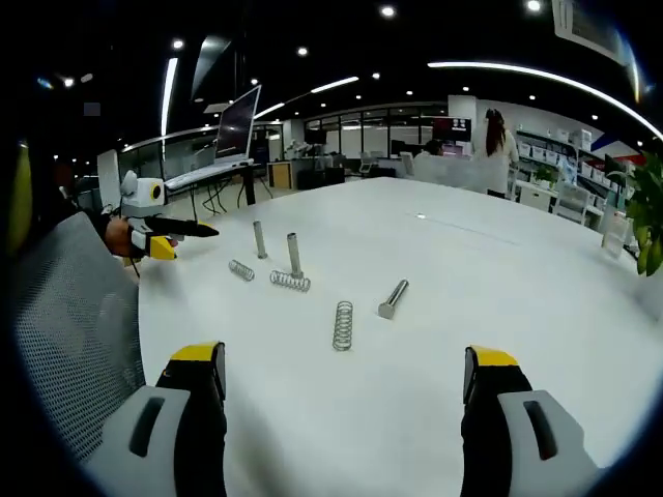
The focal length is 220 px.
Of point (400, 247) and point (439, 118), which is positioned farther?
point (439, 118)

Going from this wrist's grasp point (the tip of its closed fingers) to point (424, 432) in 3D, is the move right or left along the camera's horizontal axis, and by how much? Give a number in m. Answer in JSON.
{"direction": "right", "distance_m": 0.051}

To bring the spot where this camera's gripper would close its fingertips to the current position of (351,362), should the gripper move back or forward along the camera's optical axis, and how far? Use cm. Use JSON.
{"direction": "forward", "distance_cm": 3.7}

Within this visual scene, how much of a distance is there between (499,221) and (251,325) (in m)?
0.62

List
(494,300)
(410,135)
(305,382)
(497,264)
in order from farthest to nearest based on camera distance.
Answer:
(410,135) > (497,264) > (494,300) > (305,382)

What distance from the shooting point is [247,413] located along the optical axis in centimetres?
11.6

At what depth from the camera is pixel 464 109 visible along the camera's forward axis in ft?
13.34

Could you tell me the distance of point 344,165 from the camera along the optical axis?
569.7 centimetres

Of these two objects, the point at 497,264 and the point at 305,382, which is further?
the point at 497,264

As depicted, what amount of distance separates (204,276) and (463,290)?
35.9 cm

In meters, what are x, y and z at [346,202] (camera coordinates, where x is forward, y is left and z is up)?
(0.644, -0.019, 0.152)

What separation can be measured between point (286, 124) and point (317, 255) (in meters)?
6.66

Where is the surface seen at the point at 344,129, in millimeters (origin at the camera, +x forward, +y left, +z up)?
(5766, -122, 3641)

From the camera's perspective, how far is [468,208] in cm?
59.3

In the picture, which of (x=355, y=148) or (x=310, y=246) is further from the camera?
(x=355, y=148)

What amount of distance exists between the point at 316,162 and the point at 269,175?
1.31 metres

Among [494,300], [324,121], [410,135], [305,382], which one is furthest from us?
[324,121]

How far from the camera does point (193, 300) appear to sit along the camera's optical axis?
23.1 centimetres

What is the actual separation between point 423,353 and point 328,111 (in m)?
6.90

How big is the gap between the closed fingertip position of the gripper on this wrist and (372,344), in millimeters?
61

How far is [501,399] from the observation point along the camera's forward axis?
0.05 m

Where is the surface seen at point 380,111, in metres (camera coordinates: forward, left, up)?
(5.231, -1.146, 4.031)

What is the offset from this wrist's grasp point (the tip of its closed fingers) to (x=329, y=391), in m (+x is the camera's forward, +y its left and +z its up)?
(0.012, 0.012, -0.040)

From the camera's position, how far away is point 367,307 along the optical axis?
0.22 meters

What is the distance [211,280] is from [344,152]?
6416 millimetres

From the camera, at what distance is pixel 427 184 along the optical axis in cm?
98.5

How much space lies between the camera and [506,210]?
60.0 centimetres
